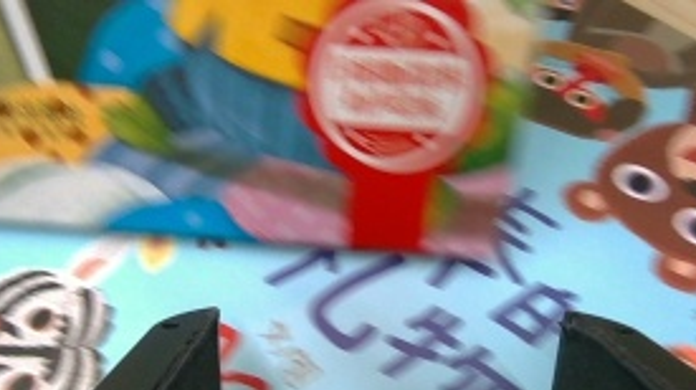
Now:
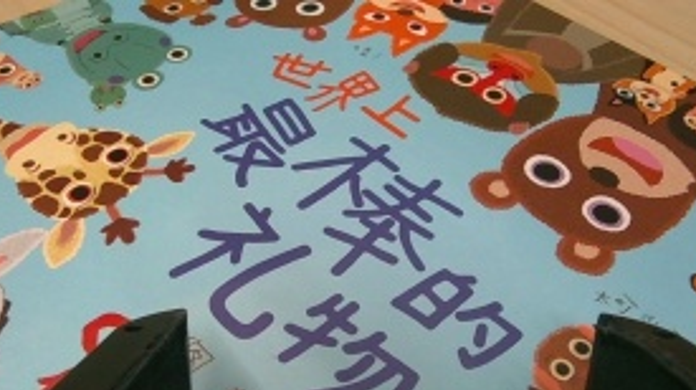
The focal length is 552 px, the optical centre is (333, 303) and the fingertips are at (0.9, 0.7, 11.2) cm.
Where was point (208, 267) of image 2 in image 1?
[304, 274]
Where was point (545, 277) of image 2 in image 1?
[644, 294]
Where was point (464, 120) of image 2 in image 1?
[551, 125]
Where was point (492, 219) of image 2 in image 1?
[587, 231]
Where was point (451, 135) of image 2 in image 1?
[539, 140]
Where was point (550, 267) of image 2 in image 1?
[648, 284]
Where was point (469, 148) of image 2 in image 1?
[558, 155]
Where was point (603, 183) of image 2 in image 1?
out of view
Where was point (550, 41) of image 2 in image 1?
[636, 41]
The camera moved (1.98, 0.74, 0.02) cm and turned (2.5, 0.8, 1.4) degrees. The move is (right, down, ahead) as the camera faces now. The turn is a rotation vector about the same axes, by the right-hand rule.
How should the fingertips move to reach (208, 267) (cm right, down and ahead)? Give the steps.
In image 1: (304, 274)
Lens distortion: small
With the camera's turn undone = (304, 274) rotated by (-2.5, -0.8, -1.4) degrees = (296, 299)
Disparity in x = 296 - 208 = 88 px
Pixels from centre = 296 - 333 = -37 px
Depth = (focal length * move right - pixels from centre * move ahead) / disparity = (552 * 1.98 - (-37) * 0.02) / 88 = (1092.96 - (-0.74)) / 88 = 1093.7 / 88 = 12.4 cm
Right of the camera = (x - centre x) * depth / focal length = (208 - 333) * 12.4 / 552 = -2.8 cm
Down from the camera = (y - centre y) * depth / focal length = (267 - 303) * 12.4 / 552 = -0.8 cm
Offset = (right, down, depth) - fingertips = (-2.8, -0.8, 12.4) - (0.9, 0.7, 11.2) = (-3.7, -1.5, 1.2) cm
Between the fingers? no
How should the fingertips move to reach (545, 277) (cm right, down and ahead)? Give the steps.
In image 1: (644, 294)
Lens distortion: small
With the camera's turn undone = (644, 294) rotated by (-2.5, -0.8, -1.4) degrees = (634, 311)
Disparity in x = 634 - 545 = 89 px
Pixels from centre = 634 - 333 = 301 px
Depth = (focal length * move right - pixels from centre * move ahead) / disparity = (552 * 1.98 - 301 * 0.02) / 89 = (1092.96 - 6.02) / 89 = 1086.94 / 89 = 12.2 cm
Right of the camera = (x - centre x) * depth / focal length = (545 - 333) * 12.2 / 552 = 4.7 cm
Down from the camera = (y - centre y) * depth / focal length = (277 - 303) * 12.2 / 552 = -0.6 cm
Offset = (right, down, depth) - fingertips = (4.7, -0.6, 12.2) - (0.9, 0.7, 11.2) = (3.8, -1.3, 1.0) cm
Between the fingers? maybe
